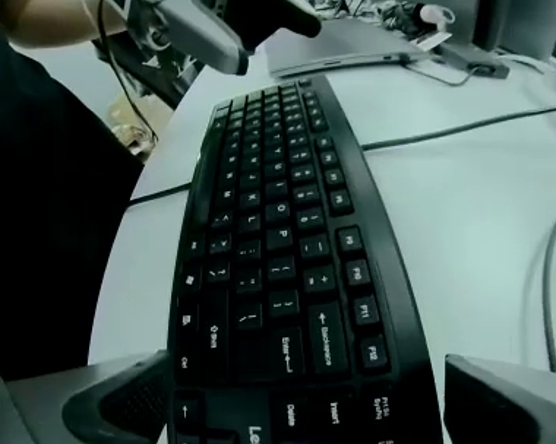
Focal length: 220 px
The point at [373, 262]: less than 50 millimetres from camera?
no
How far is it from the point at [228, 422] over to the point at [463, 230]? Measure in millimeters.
about 194 millimetres
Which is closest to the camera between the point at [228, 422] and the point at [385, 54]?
the point at [228, 422]
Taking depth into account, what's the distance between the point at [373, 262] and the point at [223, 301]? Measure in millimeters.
about 86 millimetres
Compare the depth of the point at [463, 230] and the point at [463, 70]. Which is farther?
the point at [463, 70]
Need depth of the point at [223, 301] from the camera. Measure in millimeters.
about 117 millimetres
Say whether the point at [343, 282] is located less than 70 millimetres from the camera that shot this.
no
